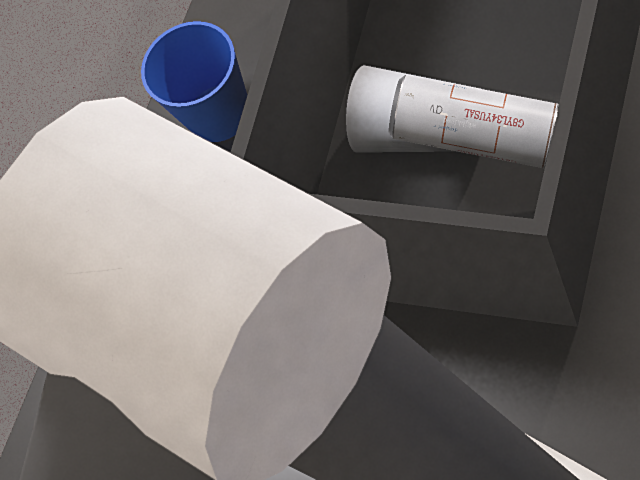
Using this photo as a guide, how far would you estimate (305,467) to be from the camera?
30.06 inches

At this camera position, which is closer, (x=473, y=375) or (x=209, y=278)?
(x=209, y=278)

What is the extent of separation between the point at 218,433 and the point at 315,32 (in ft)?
2.950

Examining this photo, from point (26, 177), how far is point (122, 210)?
0.042 m

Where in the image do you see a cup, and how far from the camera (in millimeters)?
(194, 75), 1560 millimeters

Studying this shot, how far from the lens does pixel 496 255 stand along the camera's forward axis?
1.294m

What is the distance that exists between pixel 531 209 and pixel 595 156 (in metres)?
0.088

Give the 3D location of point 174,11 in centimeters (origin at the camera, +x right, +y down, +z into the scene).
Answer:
(-22.1, -34.7, 260.9)

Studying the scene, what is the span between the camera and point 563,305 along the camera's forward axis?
53.23 inches

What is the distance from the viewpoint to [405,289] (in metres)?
1.405

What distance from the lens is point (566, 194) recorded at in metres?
1.287

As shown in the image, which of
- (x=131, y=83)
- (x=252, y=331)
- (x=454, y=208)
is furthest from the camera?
(x=131, y=83)

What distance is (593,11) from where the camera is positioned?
131.0 centimetres

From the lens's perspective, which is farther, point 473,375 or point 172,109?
point 172,109

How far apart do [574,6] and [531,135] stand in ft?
0.663

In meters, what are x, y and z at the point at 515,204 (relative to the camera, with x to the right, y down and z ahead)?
(0.164, -0.030, 1.445)

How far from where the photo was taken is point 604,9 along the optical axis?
134.1 cm

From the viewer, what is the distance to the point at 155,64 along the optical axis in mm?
1519
